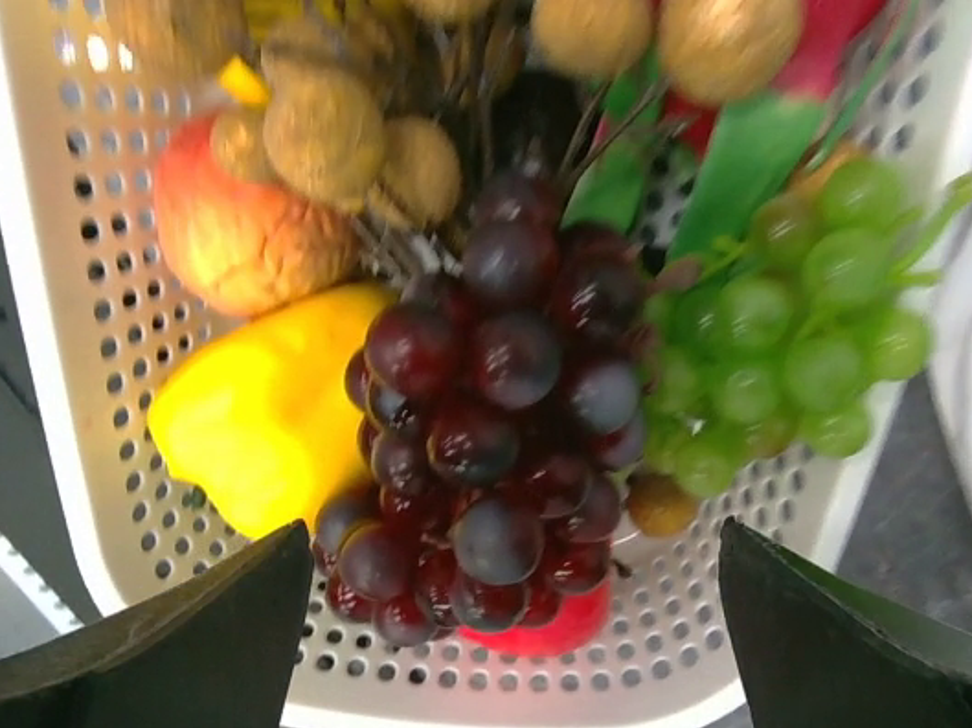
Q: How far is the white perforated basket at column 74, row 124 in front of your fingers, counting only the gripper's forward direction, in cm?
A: About 11 cm along the axis.
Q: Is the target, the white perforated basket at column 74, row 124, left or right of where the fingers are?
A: Left!
